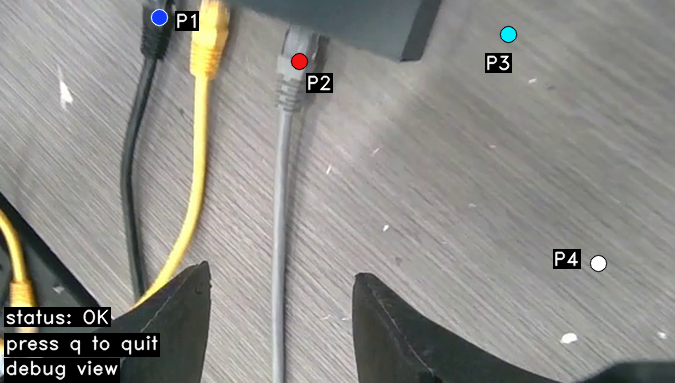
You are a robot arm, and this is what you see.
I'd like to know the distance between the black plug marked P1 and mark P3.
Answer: Between the black plug marked P1 and mark P3, the distance is 14.5 cm.
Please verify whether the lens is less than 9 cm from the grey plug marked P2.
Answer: no
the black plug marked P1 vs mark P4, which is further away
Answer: Depth comparison of the black plug marked P1 and mark P4: the farther is the black plug marked P1.
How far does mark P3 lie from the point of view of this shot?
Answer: The distance from the camera to mark P3 comes out to 19.0 cm.
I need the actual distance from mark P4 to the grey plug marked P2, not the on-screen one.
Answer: From mark P4 to the grey plug marked P2 it is 13.2 cm.
